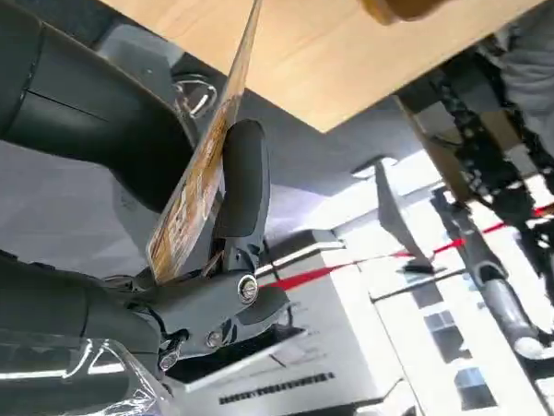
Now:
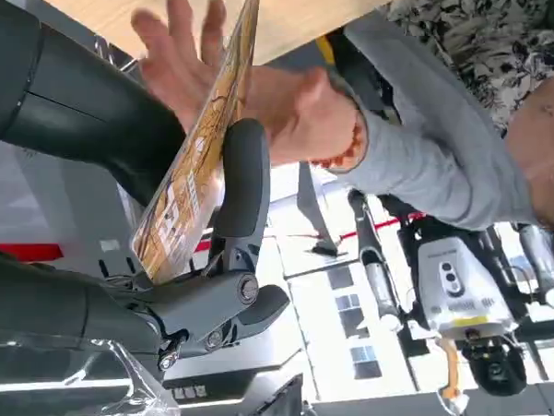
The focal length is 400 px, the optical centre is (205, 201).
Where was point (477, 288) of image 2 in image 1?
out of view
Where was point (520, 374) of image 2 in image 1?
out of view
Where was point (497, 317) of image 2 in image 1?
out of view
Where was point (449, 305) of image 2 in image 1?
out of view
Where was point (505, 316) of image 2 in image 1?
out of view
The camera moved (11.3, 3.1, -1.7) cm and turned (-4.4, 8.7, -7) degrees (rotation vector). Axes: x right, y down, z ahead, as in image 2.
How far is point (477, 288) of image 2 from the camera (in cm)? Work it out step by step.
Match in image 1: out of view, so can't triangulate
Depth by eye ≈ 146.8 cm
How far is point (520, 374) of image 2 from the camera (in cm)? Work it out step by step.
Match in image 1: out of view, so can't triangulate
Depth by eye ≈ 151.6 cm
